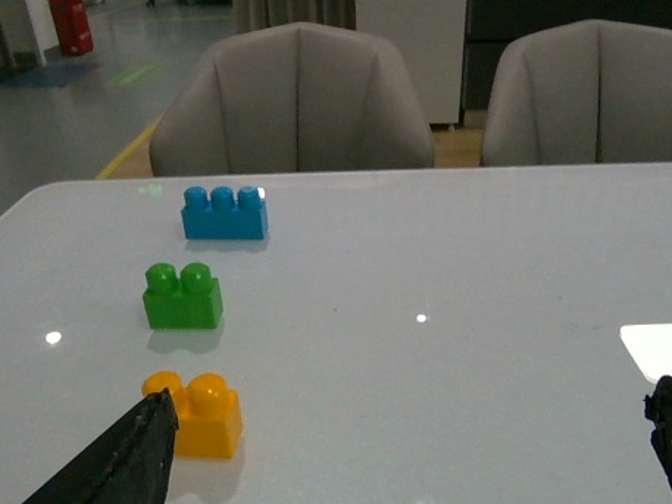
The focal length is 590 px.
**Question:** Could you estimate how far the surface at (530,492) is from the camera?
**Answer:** 37.9cm.

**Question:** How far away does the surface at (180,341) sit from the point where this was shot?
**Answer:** 53.6cm.

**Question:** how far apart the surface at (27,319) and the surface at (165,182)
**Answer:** 35.8cm.

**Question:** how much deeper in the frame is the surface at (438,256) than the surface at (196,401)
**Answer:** 26.5cm.

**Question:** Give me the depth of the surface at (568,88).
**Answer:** 101.7cm.

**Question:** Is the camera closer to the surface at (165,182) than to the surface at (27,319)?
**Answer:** No.

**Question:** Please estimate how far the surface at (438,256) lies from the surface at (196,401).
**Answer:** 35.1cm.

